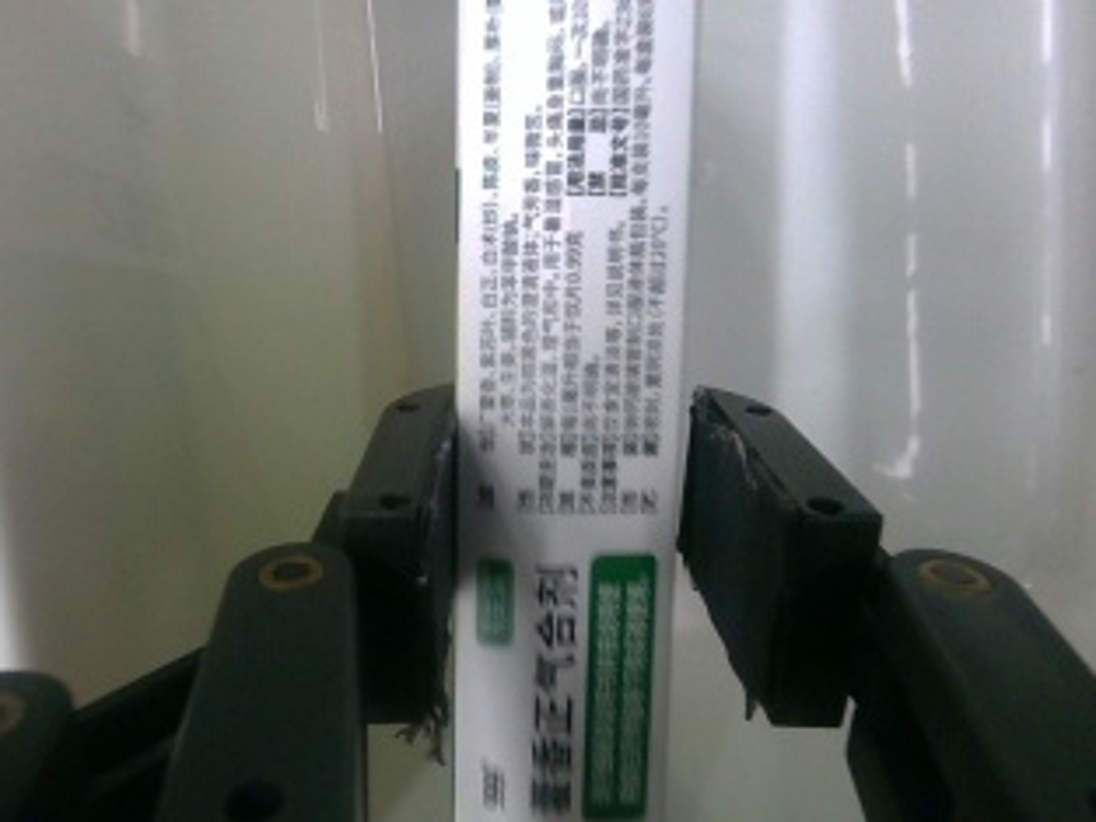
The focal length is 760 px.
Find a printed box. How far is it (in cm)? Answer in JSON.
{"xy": [572, 208], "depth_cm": 8.6}
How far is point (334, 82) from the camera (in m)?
0.185
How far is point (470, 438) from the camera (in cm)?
9.0
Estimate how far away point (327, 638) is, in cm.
6.3
